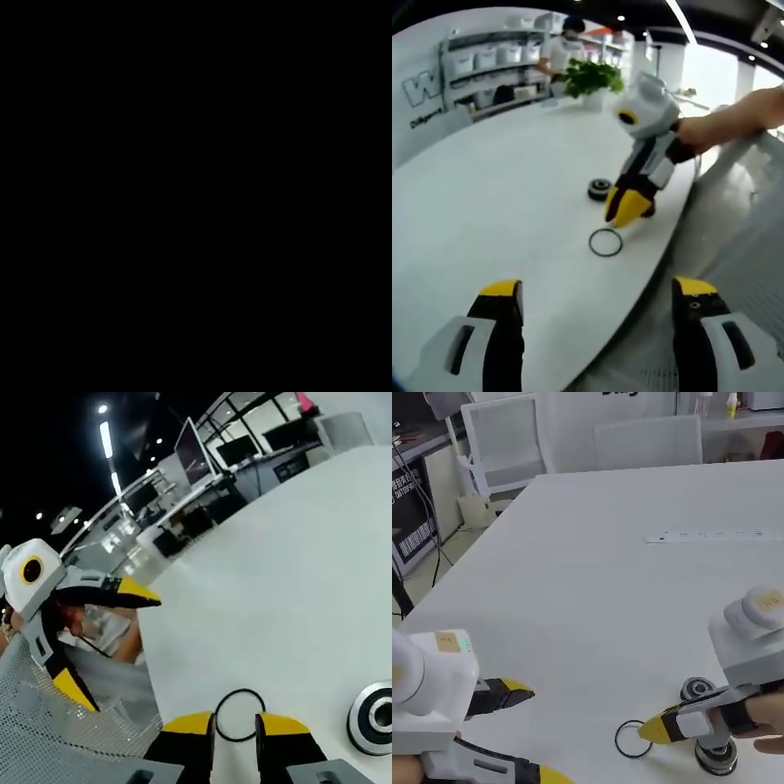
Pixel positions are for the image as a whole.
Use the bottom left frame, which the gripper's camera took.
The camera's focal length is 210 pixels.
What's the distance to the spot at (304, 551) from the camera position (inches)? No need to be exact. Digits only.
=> 9
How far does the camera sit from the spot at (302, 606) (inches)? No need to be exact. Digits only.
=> 7
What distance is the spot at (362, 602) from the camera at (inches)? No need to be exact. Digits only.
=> 5
